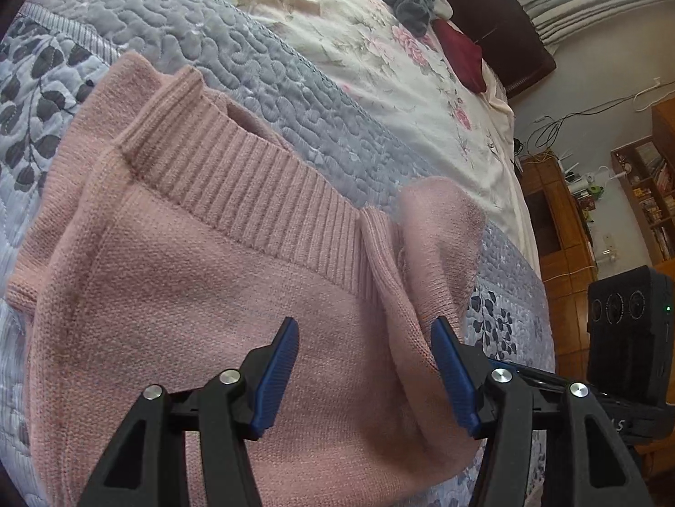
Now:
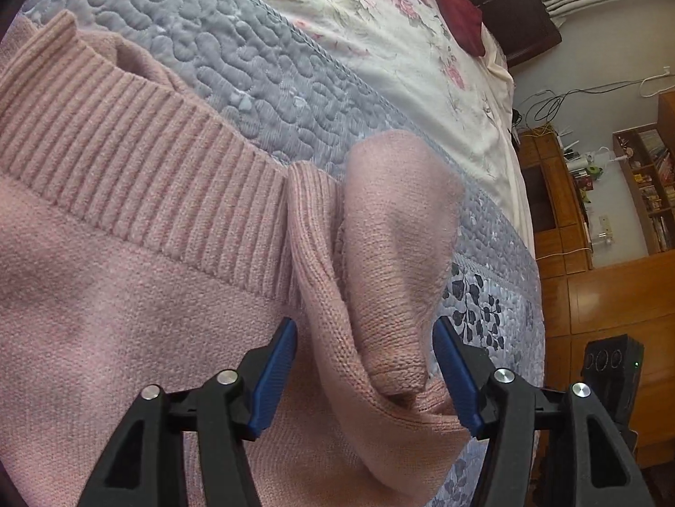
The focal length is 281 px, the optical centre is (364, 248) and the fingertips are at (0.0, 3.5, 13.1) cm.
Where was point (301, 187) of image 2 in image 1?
[372, 226]
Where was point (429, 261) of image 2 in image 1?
[462, 275]
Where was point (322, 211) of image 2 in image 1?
[389, 243]
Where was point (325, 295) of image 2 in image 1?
[400, 298]
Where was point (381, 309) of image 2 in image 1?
[436, 307]
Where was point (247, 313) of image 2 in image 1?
[353, 308]
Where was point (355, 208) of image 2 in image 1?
[413, 241]
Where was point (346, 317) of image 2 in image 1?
[414, 314]
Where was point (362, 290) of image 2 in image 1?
[423, 295]
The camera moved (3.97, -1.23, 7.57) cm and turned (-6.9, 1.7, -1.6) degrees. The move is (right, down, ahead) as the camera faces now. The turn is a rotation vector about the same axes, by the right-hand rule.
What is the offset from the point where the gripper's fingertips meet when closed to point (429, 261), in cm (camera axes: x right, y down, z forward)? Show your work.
In image 1: (462, 275)
Lens distortion: too large to triangulate
Depth ≈ 14.5 cm
Right of the camera = (x - centre x) · depth / focal length = (429 - 364) · 14.5 / 281 = 3.4 cm
Down from the camera = (y - centre y) · depth / focal length = (261 - 248) · 14.5 / 281 = 0.7 cm
From the fingertips = (right, down, depth) - fingertips = (3.4, 0.7, 14.5) - (0.0, 3.5, 13.1) = (3.4, -2.8, 1.4) cm
Would closing now pinch that exact spot? no
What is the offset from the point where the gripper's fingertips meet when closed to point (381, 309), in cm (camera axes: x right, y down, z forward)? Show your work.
In image 1: (436, 307)
Lens distortion: too large to triangulate
Depth ≈ 11.8 cm
Right of the camera = (x - centre x) · depth / focal length = (381 - 364) · 11.8 / 281 = 0.7 cm
Down from the camera = (y - centre y) · depth / focal length = (309 - 248) · 11.8 / 281 = 2.6 cm
From the fingertips = (right, down, depth) - fingertips = (0.7, 2.6, 11.8) - (0.0, 3.5, 13.1) = (0.7, -0.9, -1.3) cm
Would closing now pinch that exact spot? maybe
